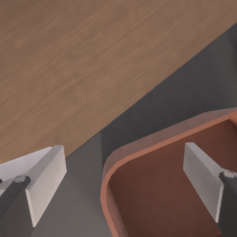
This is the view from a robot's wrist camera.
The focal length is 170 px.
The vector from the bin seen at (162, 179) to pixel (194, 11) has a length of 1302 millimetres.
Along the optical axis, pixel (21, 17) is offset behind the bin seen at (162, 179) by 814 millimetres.
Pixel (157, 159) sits 275 millimetres from the camera.
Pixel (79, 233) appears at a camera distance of 267 millimetres.
